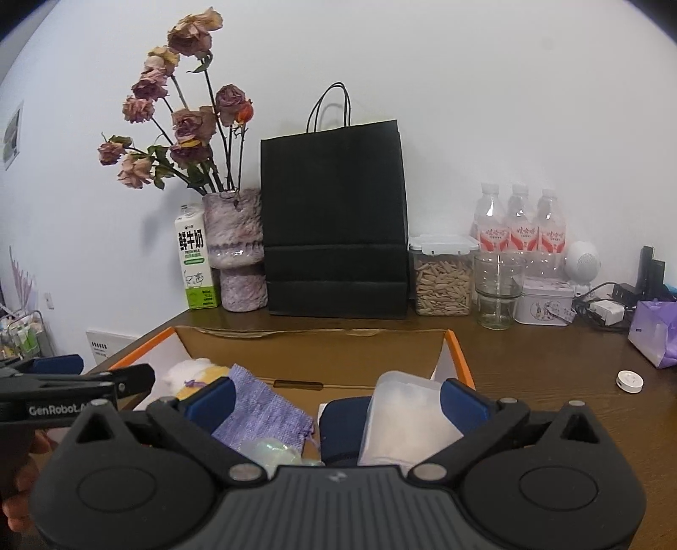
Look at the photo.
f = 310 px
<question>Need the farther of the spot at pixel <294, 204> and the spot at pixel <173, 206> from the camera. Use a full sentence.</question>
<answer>Between the spot at pixel <294, 204> and the spot at pixel <173, 206>, the one lying at greater depth is the spot at pixel <173, 206>.</answer>
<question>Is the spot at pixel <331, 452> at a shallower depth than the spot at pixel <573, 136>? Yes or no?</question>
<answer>Yes</answer>
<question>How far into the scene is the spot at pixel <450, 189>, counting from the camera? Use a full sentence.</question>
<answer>Looking through the camera, the spot at pixel <450, 189> is about 53.4 centimeters away.</answer>
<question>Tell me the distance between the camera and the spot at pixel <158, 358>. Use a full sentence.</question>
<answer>The picture puts the spot at pixel <158, 358> at a depth of 31.7 centimeters.</answer>
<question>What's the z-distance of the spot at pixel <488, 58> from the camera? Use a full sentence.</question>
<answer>The depth of the spot at pixel <488, 58> is 41.4 centimeters.</answer>
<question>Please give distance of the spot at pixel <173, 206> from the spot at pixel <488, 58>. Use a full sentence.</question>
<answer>Taking depth into account, the spot at pixel <173, 206> and the spot at pixel <488, 58> are 79.7 centimeters apart.</answer>
